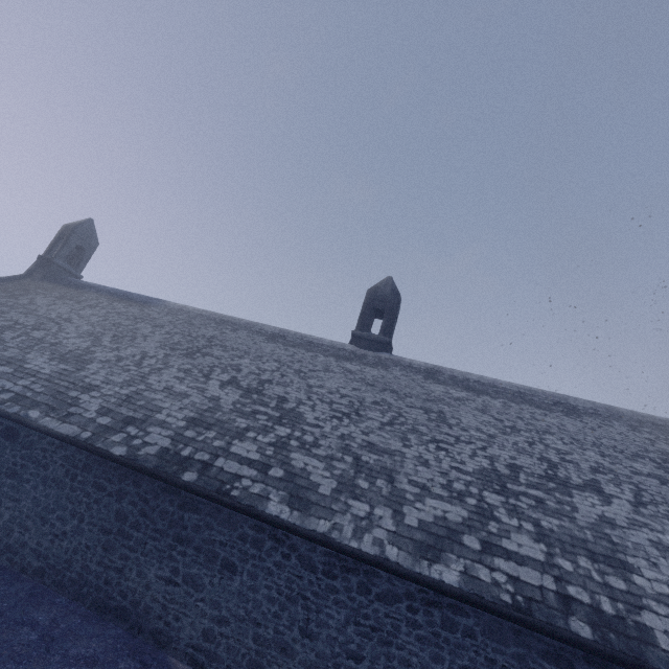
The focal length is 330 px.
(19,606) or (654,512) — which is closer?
(19,606)

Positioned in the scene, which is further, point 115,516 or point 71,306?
point 71,306

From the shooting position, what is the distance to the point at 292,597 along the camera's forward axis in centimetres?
651

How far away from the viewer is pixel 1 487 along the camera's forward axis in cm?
832

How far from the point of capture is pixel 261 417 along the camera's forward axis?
32.4ft

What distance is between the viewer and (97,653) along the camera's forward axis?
5.97m

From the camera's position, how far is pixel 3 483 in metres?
8.35

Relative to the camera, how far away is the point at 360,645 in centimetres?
607

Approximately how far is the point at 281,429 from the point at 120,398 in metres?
4.92

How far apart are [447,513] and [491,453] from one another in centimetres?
299

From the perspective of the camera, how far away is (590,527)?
7.54 metres

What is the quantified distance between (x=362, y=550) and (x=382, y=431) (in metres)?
3.91

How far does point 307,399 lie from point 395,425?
2949mm

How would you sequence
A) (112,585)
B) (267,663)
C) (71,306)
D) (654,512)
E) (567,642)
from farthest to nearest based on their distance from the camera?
(71,306)
(654,512)
(112,585)
(267,663)
(567,642)

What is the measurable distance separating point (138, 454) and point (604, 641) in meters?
9.78

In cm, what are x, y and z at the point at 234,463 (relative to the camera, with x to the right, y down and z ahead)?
(-243, 314, 814)

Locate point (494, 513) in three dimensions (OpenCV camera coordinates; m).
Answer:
(3.66, 4.08, 7.62)

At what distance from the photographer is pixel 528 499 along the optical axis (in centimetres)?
813

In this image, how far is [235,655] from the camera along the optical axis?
630 cm

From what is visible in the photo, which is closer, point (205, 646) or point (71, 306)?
point (205, 646)

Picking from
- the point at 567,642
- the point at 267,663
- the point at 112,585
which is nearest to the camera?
the point at 567,642

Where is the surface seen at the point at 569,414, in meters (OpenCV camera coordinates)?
(8.52, 2.90, 12.15)

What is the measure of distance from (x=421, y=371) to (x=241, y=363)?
287 inches
